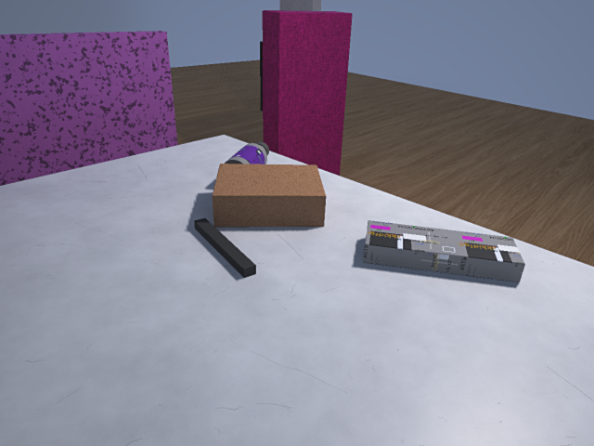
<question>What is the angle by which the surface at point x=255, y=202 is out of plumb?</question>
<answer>0°</answer>
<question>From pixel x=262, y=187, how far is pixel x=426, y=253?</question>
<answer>229 millimetres</answer>
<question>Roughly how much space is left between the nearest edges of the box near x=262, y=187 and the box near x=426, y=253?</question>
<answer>59 millimetres</answer>
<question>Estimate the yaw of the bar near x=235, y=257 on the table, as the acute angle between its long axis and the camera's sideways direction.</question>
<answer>56°</answer>
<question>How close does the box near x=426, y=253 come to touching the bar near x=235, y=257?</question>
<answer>124 millimetres</answer>
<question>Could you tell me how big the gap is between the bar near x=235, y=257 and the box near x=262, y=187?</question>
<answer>7 millimetres</answer>
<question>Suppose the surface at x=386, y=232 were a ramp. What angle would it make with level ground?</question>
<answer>0°</answer>
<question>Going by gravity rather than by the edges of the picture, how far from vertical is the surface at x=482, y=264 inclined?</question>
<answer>1°</answer>
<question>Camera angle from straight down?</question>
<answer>62°</answer>
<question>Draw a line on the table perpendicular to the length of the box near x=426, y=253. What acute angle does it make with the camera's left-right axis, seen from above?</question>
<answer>79°</answer>
